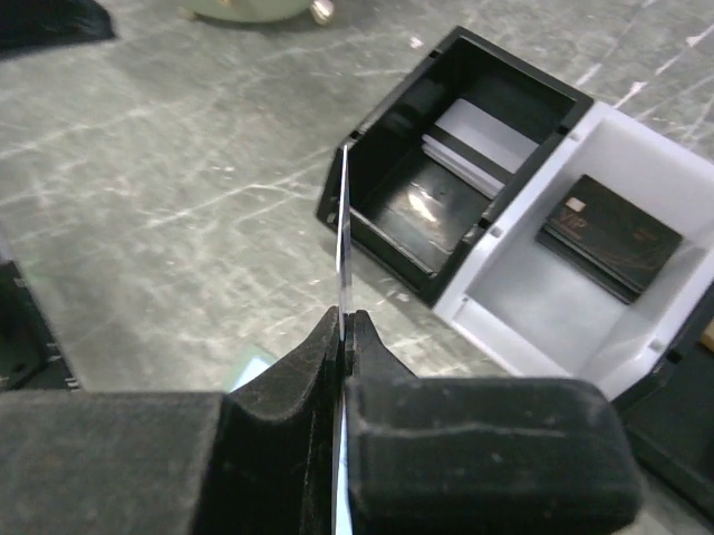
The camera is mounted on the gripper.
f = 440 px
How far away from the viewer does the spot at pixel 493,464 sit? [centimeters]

The spot at pixel 493,464 sits about 3.0 cm away.

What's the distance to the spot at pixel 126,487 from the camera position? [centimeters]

I'd estimate 3.0 cm.

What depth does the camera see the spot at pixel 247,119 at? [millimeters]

Close to 429 mm.

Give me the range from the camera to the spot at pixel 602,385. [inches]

The spot at pixel 602,385 sits about 10.4 in away.

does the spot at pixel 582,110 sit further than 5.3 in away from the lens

yep

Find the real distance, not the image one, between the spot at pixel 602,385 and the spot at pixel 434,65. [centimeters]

~25.1 cm

